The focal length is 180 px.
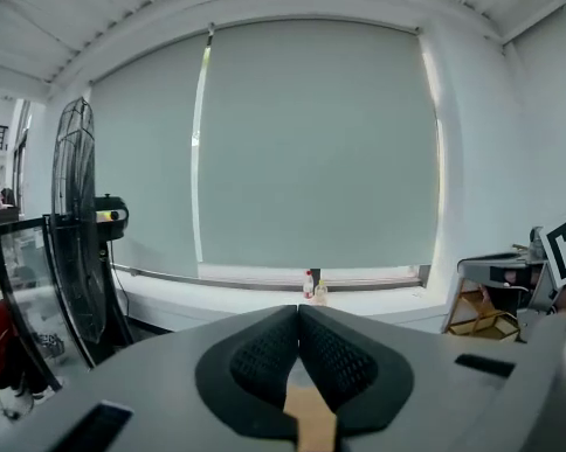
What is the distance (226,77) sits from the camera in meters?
1.160

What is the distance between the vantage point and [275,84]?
113.3 centimetres

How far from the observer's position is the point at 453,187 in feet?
3.327

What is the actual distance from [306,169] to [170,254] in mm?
1347

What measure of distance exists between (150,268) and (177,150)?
1.110 metres

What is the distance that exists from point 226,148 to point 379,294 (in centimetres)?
170.3

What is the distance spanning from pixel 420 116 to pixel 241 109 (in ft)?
4.695

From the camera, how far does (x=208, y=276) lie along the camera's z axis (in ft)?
5.143

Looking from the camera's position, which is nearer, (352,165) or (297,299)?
(352,165)

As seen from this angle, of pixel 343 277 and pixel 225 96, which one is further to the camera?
pixel 343 277

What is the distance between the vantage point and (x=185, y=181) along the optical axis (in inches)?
52.17

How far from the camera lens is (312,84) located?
110.3 centimetres

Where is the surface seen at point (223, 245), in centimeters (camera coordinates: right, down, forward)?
(-46.1, 15.6, 136.7)

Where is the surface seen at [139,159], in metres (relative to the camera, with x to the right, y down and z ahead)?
(-1.327, -0.589, 1.351)

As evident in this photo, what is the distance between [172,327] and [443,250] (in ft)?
7.792

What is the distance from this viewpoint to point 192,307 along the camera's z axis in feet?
4.032

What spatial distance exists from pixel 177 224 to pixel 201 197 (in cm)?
33.1

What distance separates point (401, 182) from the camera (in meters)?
1.150

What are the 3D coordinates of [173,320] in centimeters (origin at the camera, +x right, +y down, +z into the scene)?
(-91.5, 78.9, 128.7)

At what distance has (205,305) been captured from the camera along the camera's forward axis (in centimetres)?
126.0
